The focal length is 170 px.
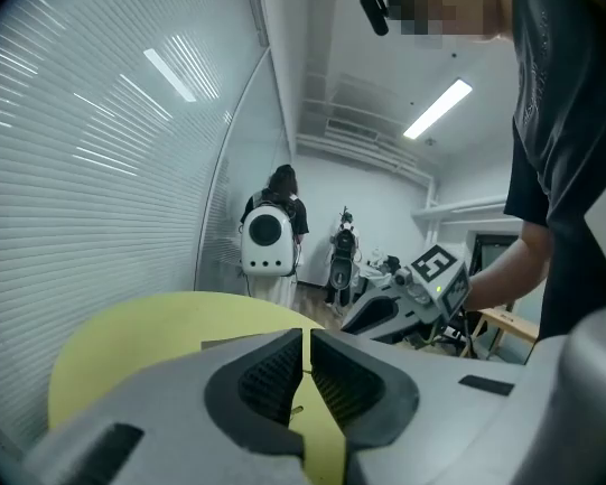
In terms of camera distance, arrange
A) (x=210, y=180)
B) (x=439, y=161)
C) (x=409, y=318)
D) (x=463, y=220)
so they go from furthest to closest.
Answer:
(x=439, y=161)
(x=463, y=220)
(x=210, y=180)
(x=409, y=318)

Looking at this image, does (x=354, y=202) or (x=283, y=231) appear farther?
(x=354, y=202)

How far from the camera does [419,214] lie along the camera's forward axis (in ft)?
8.748

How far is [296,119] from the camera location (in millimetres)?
2238

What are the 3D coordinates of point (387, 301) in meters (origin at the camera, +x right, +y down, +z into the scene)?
(0.129, 0.091, 0.235)

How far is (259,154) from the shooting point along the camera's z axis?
1.460 meters

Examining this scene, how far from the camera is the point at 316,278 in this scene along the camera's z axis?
119.76 inches

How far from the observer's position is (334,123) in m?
2.389

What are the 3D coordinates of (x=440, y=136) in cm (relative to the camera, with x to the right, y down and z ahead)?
(218.8, -172.4, 198.9)

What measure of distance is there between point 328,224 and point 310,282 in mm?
1113

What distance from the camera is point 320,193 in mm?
2961

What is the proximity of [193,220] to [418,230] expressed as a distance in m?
3.456

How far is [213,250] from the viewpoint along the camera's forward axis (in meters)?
1.079

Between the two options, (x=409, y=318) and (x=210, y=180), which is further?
(x=210, y=180)

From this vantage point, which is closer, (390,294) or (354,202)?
(390,294)

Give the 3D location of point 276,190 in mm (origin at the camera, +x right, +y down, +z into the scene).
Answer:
(-192, -368, 1174)

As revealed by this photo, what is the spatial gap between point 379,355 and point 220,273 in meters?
1.374

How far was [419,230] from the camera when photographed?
2.852 meters

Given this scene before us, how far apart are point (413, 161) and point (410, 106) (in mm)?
957

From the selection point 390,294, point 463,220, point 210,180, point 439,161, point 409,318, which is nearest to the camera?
point 409,318

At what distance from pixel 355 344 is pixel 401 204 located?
11.186 feet

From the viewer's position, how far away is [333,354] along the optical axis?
7.7cm

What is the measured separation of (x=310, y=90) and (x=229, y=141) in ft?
7.103
